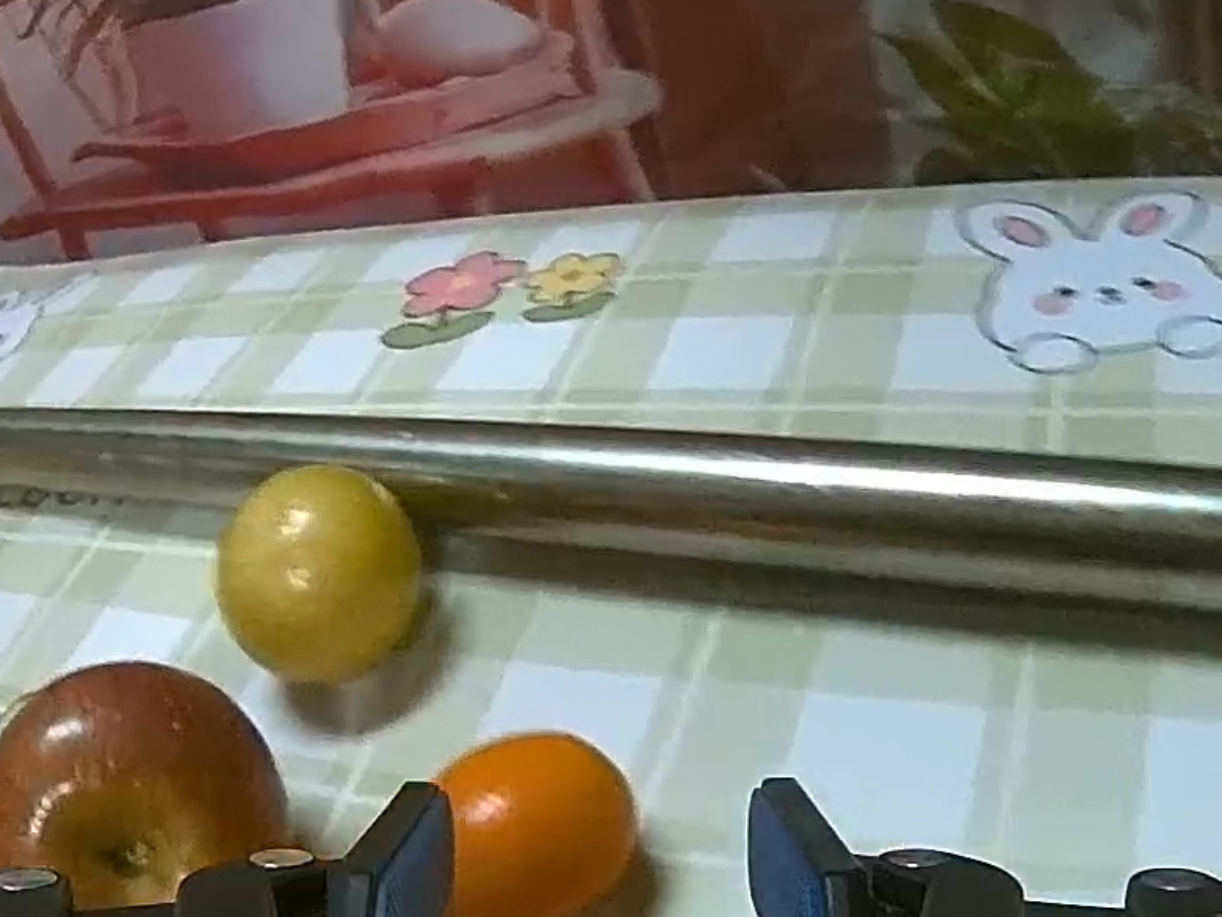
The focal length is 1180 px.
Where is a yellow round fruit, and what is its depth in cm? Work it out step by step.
Location: (318, 557)
Opposite edges: (318, 466), (318, 682)
Span in the image = 682 − 466 = 216 px
Real span ≈ 4.7 cm
Distance from the camera = focal length × real span ÷ span in the image = 1180 × 4.7 ÷ 216 = 25.7 cm
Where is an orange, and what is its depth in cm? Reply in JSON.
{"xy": [544, 811], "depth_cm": 19.0}
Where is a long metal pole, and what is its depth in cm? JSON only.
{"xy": [1109, 535], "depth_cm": 20.3}
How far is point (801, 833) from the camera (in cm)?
11.9
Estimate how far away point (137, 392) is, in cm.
40.1
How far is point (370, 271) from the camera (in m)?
0.418
